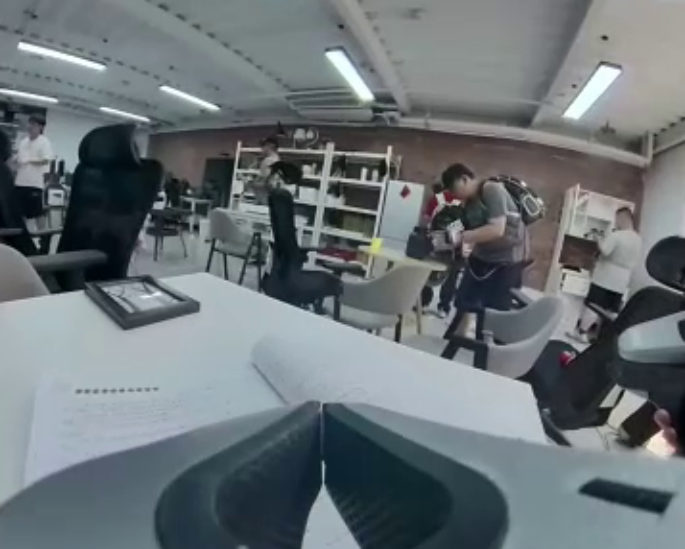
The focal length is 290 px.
Give me the range from the camera to pixel (390,501).
0.07 m

From where the camera sits, does pixel (363,162) lie nearer than pixel (83,423)?
nope

Find the distance between pixel (428,131) and the camera.
4.14 m

closer one? pixel (407,16) / pixel (446,110)
pixel (407,16)

please estimate depth for pixel (336,102)
4.05 m

